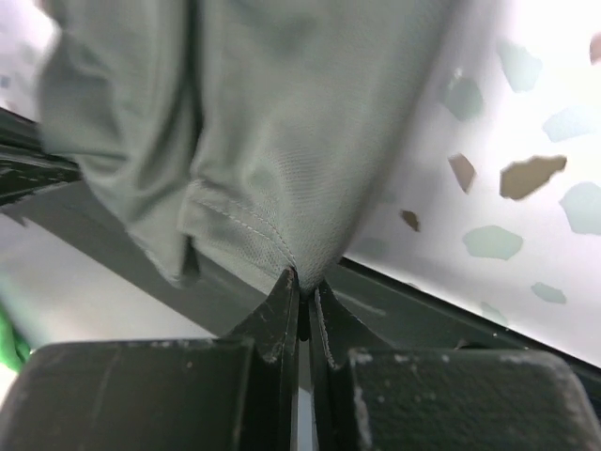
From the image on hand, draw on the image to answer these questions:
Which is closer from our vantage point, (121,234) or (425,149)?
(425,149)

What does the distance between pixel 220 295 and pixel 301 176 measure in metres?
0.133

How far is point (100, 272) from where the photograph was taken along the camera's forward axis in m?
0.326

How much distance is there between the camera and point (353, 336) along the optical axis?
0.264 ft

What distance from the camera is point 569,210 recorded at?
11.4cm

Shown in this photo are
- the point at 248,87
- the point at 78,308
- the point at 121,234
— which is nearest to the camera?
the point at 248,87

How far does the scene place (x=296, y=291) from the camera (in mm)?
114

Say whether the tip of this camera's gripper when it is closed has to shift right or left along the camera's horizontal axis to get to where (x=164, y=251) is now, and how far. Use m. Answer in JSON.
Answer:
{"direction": "left", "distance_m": 0.073}

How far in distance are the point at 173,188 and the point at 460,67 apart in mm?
135

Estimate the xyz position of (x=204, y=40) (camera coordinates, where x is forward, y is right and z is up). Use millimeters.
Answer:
(147, -42, 76)

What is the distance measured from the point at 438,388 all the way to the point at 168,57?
0.160m

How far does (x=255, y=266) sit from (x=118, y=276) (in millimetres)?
201

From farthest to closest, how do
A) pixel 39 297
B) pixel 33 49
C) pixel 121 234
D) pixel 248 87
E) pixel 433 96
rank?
1. pixel 39 297
2. pixel 121 234
3. pixel 33 49
4. pixel 248 87
5. pixel 433 96

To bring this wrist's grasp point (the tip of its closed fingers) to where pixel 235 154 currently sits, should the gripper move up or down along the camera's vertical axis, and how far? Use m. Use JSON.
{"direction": "up", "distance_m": 0.051}

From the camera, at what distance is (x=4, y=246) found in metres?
0.452

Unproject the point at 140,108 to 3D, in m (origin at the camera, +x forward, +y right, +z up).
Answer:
(0.172, -0.079, 0.058)

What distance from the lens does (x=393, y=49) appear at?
11.0 centimetres

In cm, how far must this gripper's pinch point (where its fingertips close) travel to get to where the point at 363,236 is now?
3.2

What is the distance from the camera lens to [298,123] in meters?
0.134

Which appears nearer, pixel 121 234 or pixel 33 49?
pixel 33 49

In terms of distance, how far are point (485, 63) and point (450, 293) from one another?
0.088 m

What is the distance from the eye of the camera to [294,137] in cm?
13.5

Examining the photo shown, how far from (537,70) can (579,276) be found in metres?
0.069

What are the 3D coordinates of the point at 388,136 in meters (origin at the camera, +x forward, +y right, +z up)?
(0.123, 0.027, 0.031)

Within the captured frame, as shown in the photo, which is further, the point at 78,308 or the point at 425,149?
the point at 78,308

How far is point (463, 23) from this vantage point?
104 millimetres

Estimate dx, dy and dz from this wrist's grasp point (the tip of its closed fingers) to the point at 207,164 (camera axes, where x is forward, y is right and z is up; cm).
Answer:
(1.5, -4.4, 4.8)
